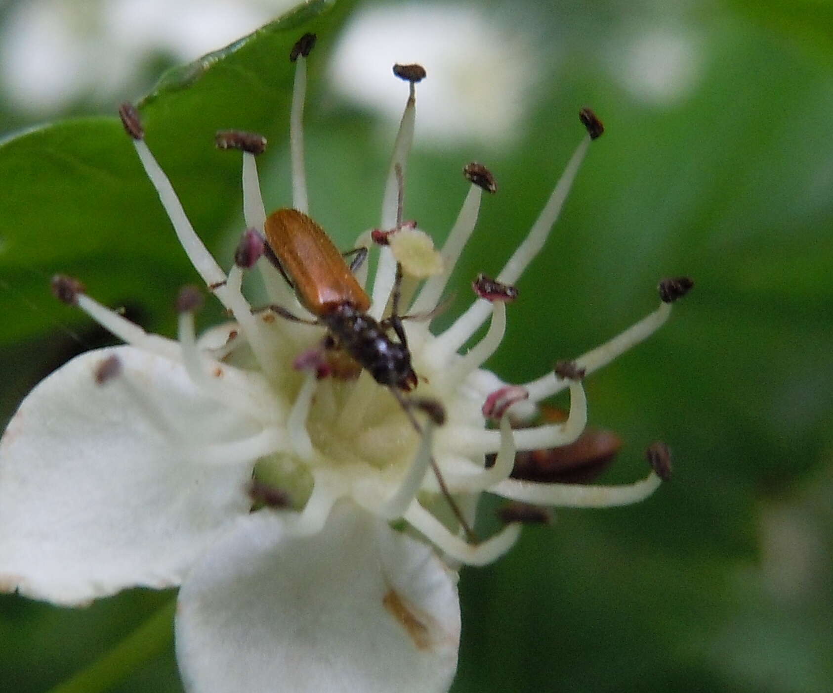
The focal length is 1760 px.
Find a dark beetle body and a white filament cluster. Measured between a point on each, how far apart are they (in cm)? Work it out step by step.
Dark beetle body: at (336, 298), depth ≈ 3.8 cm
White filament cluster: at (365, 411), depth ≈ 3.9 cm
Gap across the image ≈ 0.3 cm
Depth gap = 3.9 - 3.8 = 0.1 cm
Total distance = √(gap across the image² + depth gap²) = √(0.3² + 0.1²) = 0.3 cm
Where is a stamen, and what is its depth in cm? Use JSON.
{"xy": [394, 190], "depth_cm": 4.1}
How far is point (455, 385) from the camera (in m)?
0.04
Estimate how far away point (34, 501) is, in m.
0.04
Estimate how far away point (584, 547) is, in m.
0.05
